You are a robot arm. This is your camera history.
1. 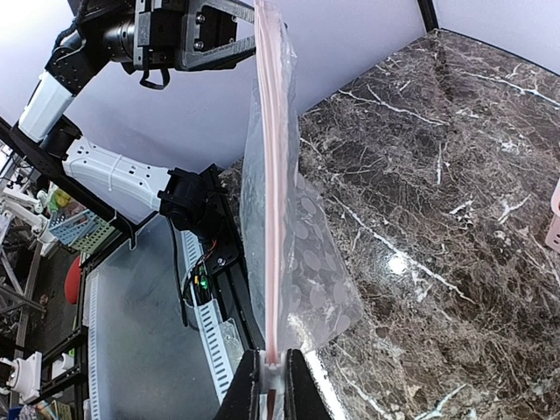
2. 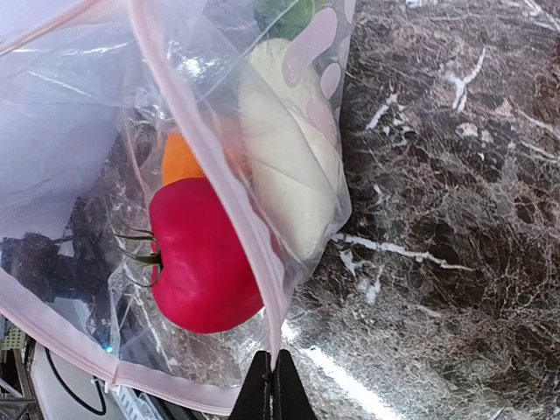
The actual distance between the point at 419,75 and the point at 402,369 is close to 0.22 metres.
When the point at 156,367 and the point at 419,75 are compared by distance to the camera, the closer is the point at 419,75.
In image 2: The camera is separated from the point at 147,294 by 0.32 metres.
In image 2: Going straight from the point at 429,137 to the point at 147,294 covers 0.33 metres.
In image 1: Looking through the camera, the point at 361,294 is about 0.38 metres away.
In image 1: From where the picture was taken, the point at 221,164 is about 0.74 metres away.
